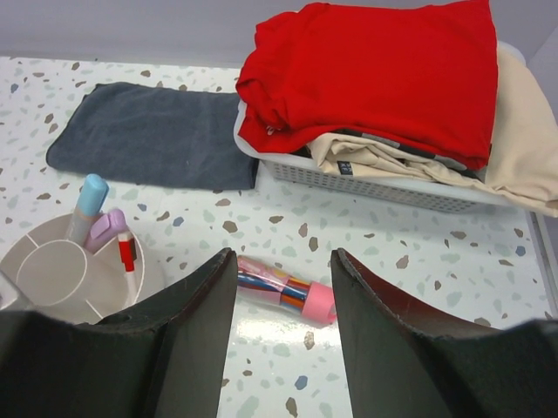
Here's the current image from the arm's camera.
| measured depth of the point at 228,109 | 53.3 cm |
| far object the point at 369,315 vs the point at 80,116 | The point at 80,116 |
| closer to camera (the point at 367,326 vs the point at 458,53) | The point at 367,326 |
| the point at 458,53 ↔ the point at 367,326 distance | 39.9 cm |
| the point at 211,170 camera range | 48.1 cm |
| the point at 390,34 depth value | 40.6 cm |
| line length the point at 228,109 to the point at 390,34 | 25.3 cm |
